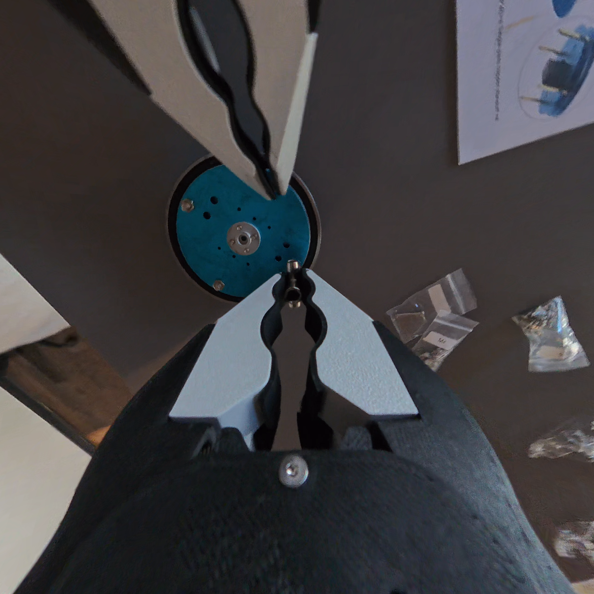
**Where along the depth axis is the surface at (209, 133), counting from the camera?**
about 9.9 cm

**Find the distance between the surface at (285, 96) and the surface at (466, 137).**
about 13.1 cm

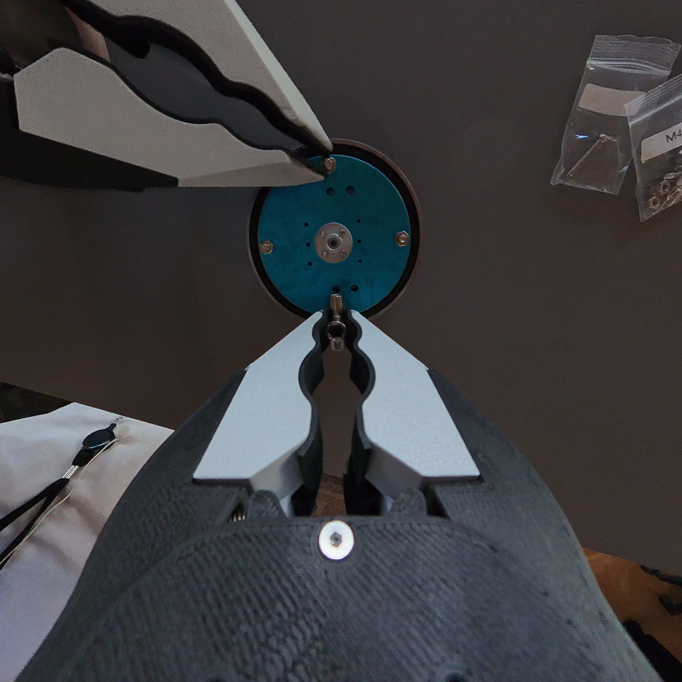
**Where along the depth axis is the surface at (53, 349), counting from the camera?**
about 20.7 cm

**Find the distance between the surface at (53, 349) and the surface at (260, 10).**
about 24.7 cm

